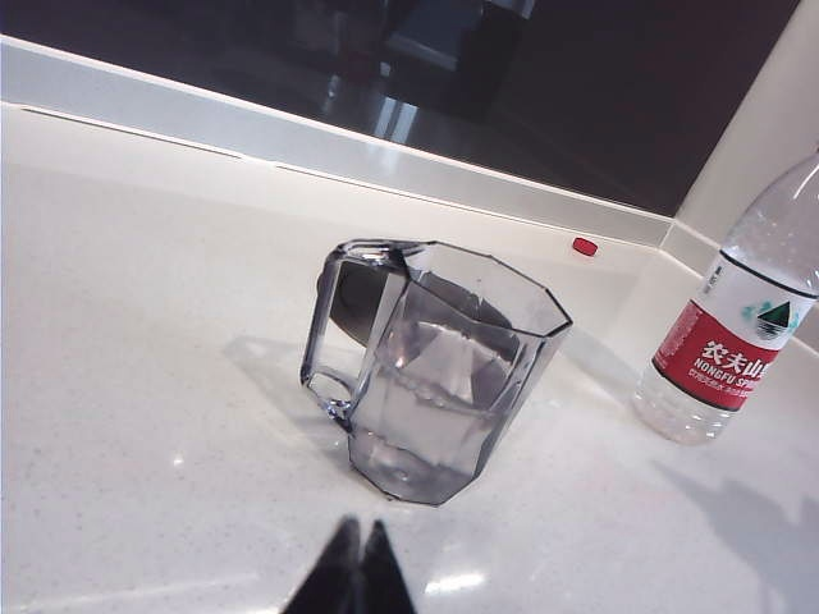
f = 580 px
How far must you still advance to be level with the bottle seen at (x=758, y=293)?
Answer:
The forward distance from the fingertips along the tool axis to the bottle seen at (x=758, y=293) is 10.3 inches.
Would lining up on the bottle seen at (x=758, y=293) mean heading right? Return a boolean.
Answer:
True
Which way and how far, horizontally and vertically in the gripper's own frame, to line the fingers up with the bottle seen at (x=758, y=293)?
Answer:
To line the gripper up with the bottle seen at (x=758, y=293) in its own frame, it should move 8.6 inches right and 3.5 inches down.
